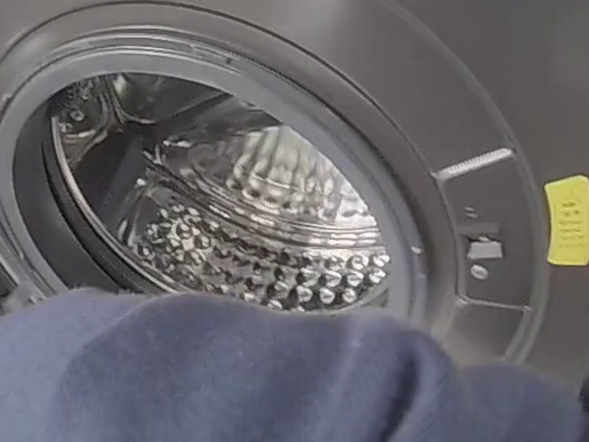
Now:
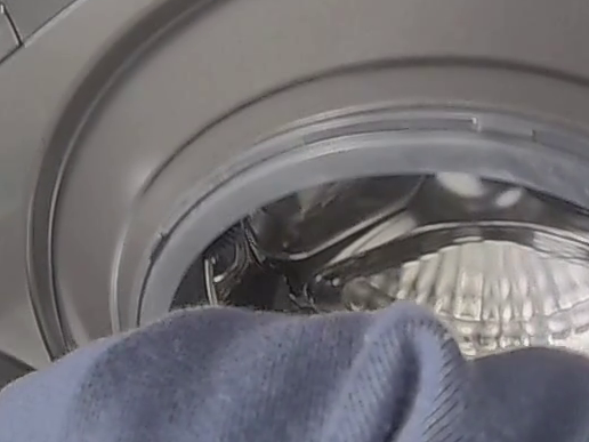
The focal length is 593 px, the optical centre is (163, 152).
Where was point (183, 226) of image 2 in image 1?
[21, 92]
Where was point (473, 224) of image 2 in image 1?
hidden
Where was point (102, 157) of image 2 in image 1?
out of view
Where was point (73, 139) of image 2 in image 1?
out of view
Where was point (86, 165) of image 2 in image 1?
out of view
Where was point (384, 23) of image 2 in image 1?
out of view
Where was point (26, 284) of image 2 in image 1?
out of view
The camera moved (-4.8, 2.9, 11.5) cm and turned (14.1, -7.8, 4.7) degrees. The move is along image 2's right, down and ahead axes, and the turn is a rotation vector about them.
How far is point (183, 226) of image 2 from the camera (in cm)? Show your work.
Same point in image 1: (21, 92)
Lens distortion: small
With the camera's turn undone = (21, 92) rotated by (-14.1, 7.8, -4.7) degrees = (105, 247)
Shift in x = 105 − 183 = -78 px
Pixels from centre = 105 − 163 = -58 px
Depth = (focal length × move right − pixels from centre × move ahead) / shift = (593 × (-4.8) − (-58) × 11.5) / (-78) = (-2846.4 − (-667)) / (-78) = -2179.4 / (-78) = 27.9 cm
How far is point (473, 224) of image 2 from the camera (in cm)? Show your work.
Same point in image 1: hidden, so can't triangulate
Estimated depth ≈ 50.0 cm
